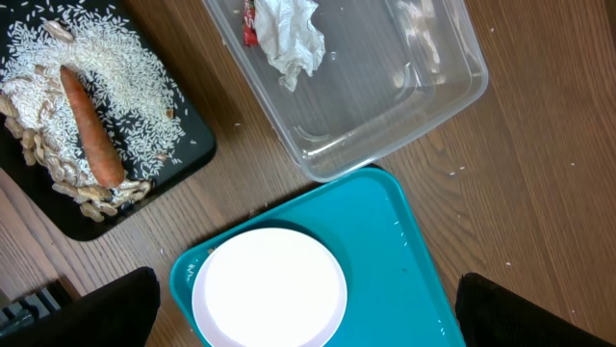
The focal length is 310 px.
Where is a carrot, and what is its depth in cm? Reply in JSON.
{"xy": [101, 154], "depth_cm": 31.1}
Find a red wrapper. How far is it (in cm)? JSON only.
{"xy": [251, 41], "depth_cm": 32.1}
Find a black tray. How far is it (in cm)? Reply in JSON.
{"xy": [59, 206], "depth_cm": 33.2}
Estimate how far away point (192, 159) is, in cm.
34.8
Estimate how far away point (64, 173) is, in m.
0.330
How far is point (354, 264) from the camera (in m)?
0.404
